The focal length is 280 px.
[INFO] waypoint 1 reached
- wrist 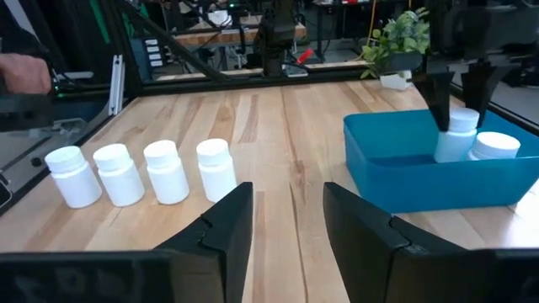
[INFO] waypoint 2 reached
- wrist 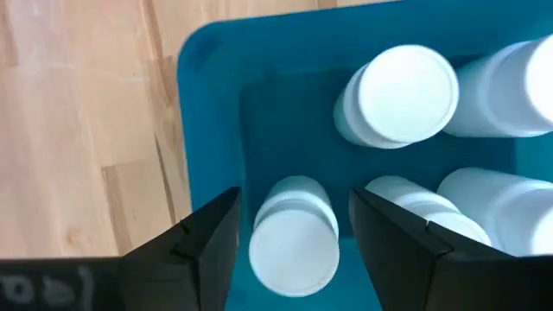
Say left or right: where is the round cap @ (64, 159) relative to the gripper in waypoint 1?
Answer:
left
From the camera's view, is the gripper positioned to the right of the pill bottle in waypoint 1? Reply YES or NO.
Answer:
YES
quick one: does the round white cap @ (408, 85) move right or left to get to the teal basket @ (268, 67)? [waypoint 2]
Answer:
left
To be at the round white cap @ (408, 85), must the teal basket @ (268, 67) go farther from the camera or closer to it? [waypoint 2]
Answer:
closer
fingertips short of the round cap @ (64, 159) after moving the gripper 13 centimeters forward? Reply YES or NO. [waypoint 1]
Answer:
YES
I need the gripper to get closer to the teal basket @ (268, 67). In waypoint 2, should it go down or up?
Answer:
up
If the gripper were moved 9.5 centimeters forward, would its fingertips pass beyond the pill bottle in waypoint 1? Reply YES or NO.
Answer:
NO
